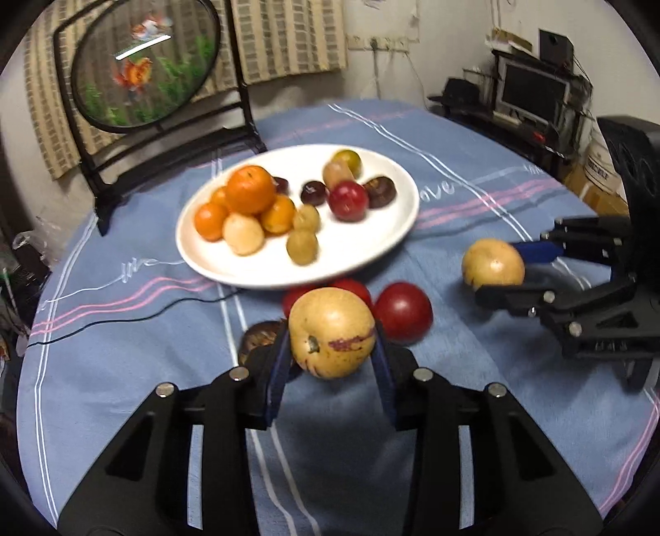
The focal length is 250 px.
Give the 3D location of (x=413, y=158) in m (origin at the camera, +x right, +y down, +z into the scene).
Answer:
(0.123, -0.153, 0.341)

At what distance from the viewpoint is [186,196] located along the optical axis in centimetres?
33.8

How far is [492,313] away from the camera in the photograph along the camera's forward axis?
168 millimetres

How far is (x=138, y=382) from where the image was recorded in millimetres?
146

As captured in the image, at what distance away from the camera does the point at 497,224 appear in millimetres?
235

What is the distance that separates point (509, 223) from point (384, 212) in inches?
5.93

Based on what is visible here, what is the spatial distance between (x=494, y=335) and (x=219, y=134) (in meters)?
0.508

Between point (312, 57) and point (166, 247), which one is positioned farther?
point (312, 57)

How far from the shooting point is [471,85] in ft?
2.806

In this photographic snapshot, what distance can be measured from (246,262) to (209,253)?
42mm

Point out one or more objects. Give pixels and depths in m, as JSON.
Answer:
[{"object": "dark fruit", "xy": [260, 336], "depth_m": 0.153}]

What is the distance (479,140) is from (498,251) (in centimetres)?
40.3

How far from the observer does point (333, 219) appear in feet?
0.835

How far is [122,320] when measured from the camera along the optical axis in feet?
0.613

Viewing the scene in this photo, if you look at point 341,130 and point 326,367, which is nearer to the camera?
point 326,367

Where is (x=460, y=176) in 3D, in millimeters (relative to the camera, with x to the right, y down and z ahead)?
(179, -117, 302)

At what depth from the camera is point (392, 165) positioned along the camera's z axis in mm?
278

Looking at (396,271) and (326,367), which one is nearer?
(326,367)
